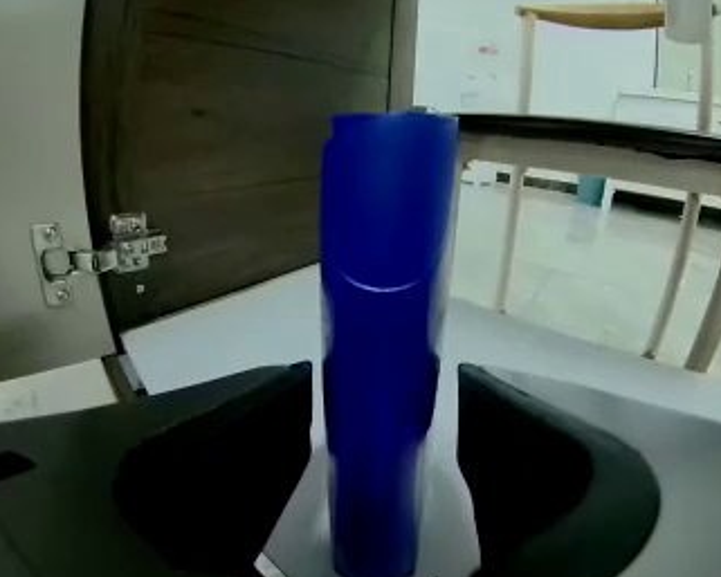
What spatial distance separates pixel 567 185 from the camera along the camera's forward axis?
2.258 meters

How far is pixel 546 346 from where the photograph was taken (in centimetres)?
27.1

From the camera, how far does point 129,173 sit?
236 mm

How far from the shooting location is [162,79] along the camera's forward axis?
8.75 inches

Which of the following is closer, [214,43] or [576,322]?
[214,43]

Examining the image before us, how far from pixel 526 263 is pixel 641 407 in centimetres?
95.1

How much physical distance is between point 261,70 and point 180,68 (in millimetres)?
83

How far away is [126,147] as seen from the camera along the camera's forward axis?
0.740 feet

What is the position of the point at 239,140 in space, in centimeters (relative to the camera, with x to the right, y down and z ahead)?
(-12.0, -13.8, 29.6)

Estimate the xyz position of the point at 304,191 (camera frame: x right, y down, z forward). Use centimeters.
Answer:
(-6.7, -11.0, 37.9)

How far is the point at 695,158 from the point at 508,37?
2858mm

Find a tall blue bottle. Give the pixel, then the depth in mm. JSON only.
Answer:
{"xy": [391, 308], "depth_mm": 86}

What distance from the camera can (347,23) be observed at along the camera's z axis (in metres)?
0.330

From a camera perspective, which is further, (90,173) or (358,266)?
(90,173)

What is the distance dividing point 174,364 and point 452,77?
125.88 inches

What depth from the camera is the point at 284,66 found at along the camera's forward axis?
11.66 inches

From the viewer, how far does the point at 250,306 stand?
1.088 ft

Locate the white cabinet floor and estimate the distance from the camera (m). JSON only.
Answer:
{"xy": [232, 308], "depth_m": 0.325}

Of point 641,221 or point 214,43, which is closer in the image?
point 214,43
